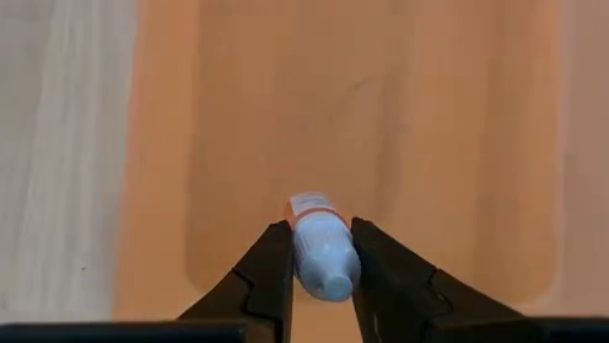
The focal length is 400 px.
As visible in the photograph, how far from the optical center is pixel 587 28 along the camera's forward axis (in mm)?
195

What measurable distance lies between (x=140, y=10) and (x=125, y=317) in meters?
0.122

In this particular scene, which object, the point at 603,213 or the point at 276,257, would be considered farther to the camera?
the point at 603,213

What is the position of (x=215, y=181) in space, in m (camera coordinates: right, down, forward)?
(-0.036, 0.004, 0.160)

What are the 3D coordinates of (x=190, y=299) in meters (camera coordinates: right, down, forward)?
(-0.045, 0.051, 0.157)

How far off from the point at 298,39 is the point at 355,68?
2.7 centimetres

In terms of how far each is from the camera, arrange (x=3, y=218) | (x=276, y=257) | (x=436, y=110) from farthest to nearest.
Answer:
(x=436, y=110) > (x=3, y=218) > (x=276, y=257)

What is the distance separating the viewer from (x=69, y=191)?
148 millimetres

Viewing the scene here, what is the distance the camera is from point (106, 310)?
15.0 centimetres

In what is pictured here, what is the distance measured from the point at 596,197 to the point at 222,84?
17.8 cm

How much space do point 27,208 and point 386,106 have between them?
150 mm

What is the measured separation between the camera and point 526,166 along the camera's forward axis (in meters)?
0.188

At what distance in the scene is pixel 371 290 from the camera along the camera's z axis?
0.269ft

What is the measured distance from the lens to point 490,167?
0.184m

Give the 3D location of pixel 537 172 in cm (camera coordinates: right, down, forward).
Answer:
(10.7, 0.0, 18.9)

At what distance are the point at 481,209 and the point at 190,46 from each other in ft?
0.475

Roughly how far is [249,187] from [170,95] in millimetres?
49

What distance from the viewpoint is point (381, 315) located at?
77mm

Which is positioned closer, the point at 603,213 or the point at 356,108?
the point at 356,108

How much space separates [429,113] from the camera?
0.178 meters

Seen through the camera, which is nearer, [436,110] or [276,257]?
[276,257]

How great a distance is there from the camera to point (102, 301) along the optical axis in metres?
0.150

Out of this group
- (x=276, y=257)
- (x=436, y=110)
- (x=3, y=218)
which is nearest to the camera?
(x=276, y=257)
